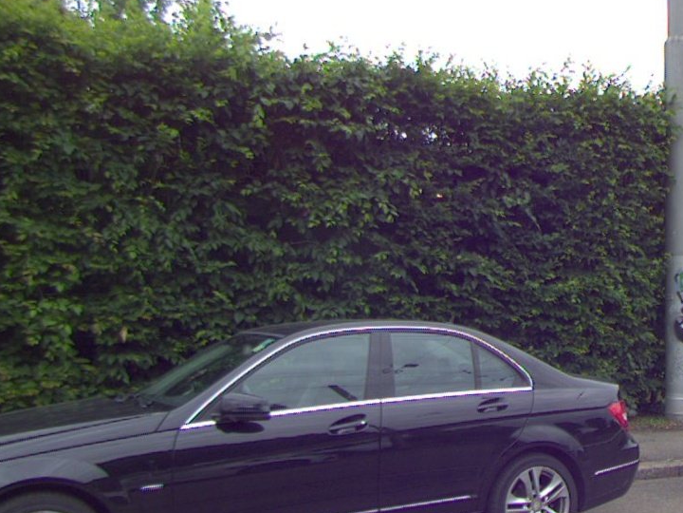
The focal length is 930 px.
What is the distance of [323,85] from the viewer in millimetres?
9439

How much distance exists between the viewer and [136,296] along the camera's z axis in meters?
8.79

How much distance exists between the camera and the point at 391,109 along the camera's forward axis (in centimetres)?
975

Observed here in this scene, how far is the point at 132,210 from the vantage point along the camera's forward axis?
346 inches

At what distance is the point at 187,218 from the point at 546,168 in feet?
13.8

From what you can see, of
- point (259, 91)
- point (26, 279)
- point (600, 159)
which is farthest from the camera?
point (600, 159)

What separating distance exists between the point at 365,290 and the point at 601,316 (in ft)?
9.88

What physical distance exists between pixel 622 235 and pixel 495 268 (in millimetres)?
1879

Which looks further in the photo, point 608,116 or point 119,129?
point 608,116

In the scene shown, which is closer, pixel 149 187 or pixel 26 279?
pixel 26 279

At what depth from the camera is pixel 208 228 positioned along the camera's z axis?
9077 mm

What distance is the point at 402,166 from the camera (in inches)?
395

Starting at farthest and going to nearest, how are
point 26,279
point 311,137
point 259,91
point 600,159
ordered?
point 600,159 → point 311,137 → point 259,91 → point 26,279

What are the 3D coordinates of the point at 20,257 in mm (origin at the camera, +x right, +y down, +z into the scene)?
(-2600, 30, 8509)

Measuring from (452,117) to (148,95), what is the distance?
311 centimetres

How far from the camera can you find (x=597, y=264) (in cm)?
1053

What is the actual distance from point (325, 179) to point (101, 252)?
7.04 feet

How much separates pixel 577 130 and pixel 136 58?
4939mm

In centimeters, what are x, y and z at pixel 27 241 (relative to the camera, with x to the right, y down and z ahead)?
(-255, -11, 853)

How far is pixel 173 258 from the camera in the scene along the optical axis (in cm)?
907

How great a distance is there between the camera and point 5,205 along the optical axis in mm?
8637

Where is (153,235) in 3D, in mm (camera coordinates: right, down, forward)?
(-1620, -172, 8864)

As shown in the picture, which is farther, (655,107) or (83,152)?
(655,107)
